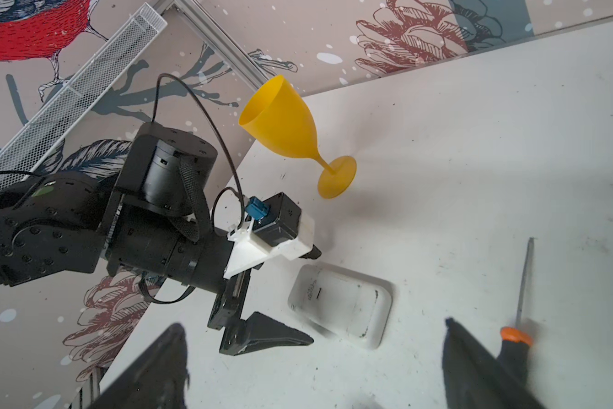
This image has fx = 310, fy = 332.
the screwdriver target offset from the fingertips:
right 14.1cm, down 11.3cm and forward 7.5cm
